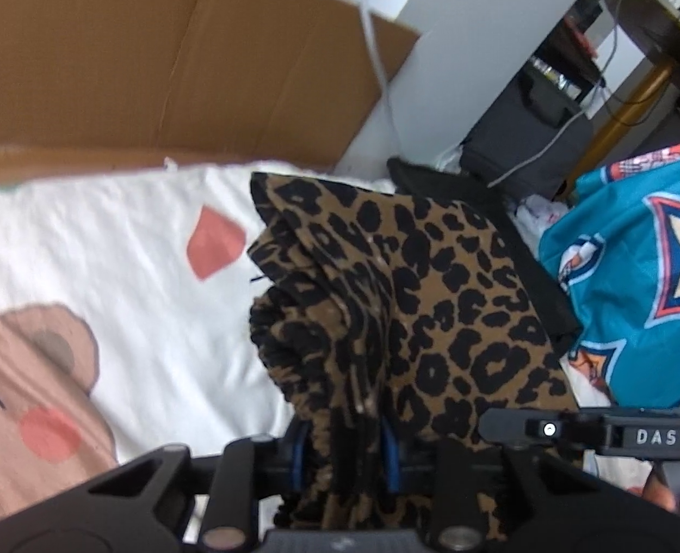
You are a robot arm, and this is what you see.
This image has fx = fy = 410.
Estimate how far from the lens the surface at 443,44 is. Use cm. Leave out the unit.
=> 42.0
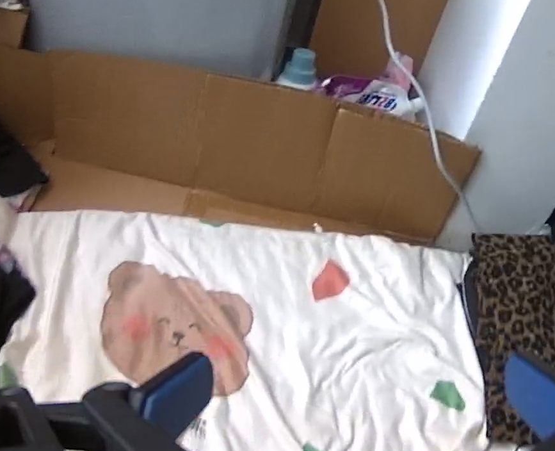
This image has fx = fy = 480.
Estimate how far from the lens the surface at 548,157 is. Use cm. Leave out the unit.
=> 68.8
